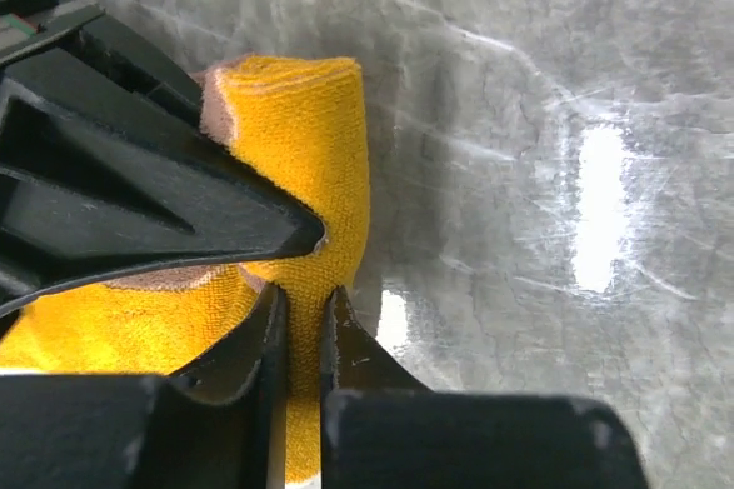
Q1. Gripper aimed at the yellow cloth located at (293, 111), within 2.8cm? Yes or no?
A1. No

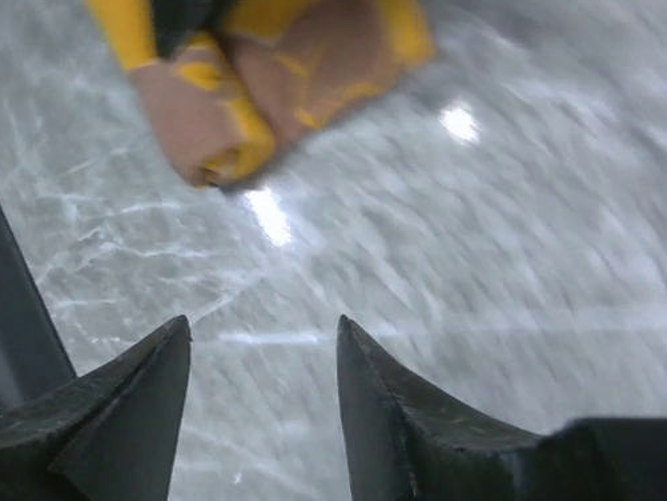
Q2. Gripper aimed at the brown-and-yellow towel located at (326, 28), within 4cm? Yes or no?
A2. Yes

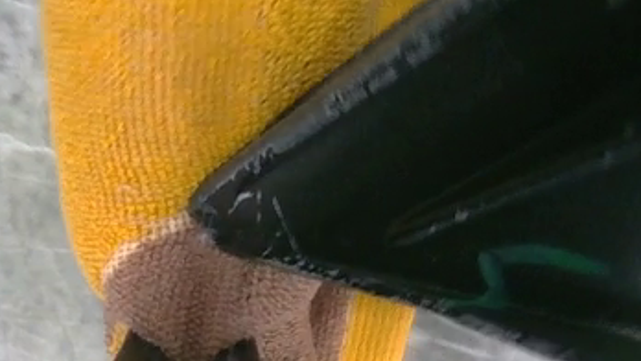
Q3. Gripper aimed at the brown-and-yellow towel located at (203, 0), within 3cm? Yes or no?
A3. No

